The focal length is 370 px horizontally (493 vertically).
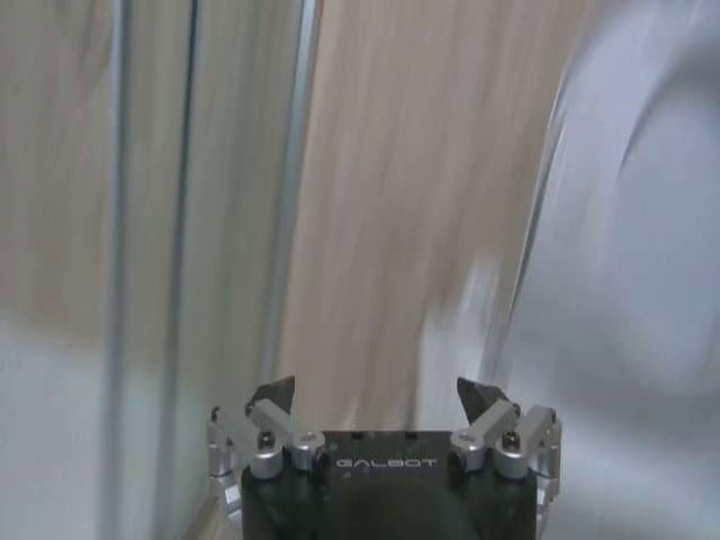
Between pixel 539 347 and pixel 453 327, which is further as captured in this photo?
pixel 453 327

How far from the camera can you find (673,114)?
0.50 m

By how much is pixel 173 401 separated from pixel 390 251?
1.726 feet

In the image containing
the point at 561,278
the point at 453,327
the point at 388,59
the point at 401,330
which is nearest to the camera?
the point at 561,278

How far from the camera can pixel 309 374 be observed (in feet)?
3.16

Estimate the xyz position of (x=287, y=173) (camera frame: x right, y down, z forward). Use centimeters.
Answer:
(-18.6, -17.4, 85.4)

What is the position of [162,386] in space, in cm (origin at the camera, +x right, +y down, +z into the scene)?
(-29.2, 12.3, 51.6)

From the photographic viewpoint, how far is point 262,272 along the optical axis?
0.85 meters

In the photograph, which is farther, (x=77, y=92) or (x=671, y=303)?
(x=77, y=92)

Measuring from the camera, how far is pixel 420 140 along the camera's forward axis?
838mm

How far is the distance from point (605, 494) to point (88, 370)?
1163 millimetres

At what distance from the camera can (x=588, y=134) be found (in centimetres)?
46.3

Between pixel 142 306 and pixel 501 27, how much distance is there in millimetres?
789

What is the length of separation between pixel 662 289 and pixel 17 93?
1.38 m

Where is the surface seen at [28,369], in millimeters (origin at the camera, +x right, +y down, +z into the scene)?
(-858, 186, 910)

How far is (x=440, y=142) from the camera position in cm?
83.4

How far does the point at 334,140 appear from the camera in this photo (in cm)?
86.1

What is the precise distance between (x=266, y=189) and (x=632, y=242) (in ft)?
2.17

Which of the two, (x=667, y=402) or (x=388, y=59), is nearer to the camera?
(x=667, y=402)

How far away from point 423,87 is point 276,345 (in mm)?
590

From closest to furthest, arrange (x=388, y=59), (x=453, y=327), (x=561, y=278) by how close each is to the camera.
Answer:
1. (x=561, y=278)
2. (x=453, y=327)
3. (x=388, y=59)

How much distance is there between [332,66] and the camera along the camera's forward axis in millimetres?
833

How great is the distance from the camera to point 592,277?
0.46 meters
